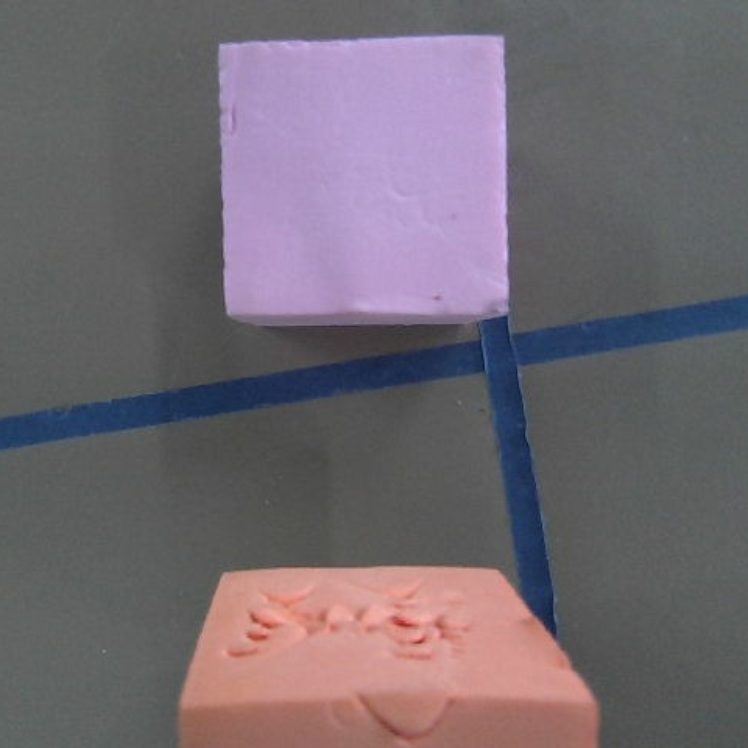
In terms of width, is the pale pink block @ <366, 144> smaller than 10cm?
yep
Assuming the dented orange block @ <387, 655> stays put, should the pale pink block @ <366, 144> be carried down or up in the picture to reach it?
down
